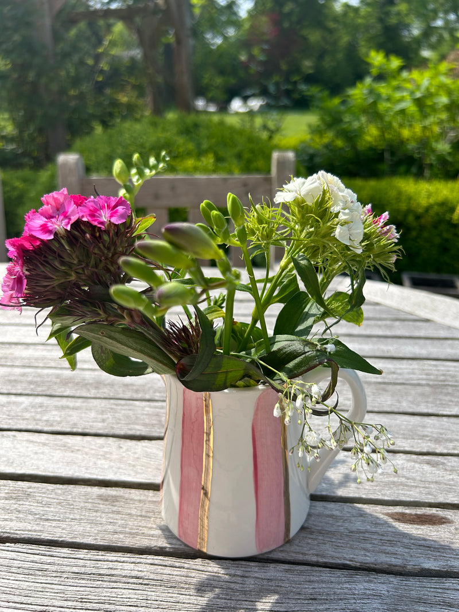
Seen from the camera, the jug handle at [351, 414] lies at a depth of 52.5 centimeters.
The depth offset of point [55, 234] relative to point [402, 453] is -18.8 centimeters.
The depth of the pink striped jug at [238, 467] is 50.4 centimeters.
